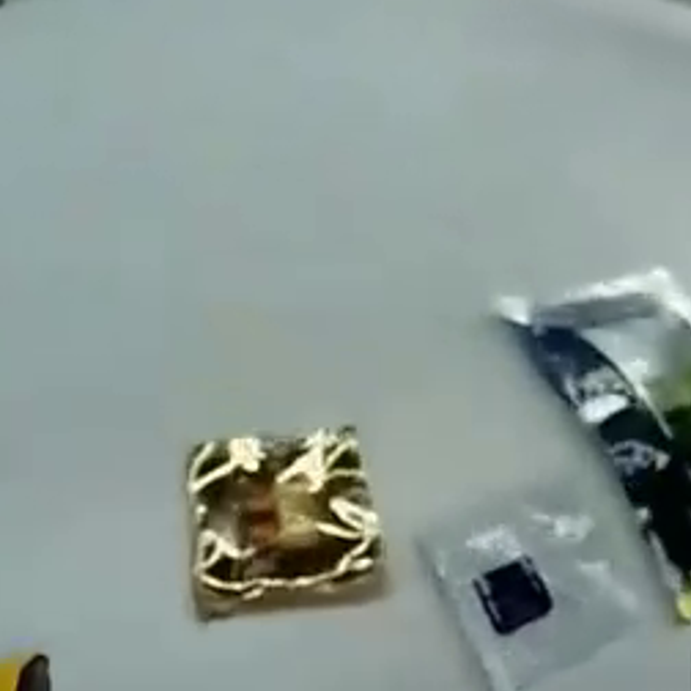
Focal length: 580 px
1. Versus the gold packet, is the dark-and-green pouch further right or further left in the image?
Right.
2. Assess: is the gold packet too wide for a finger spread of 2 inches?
Yes.
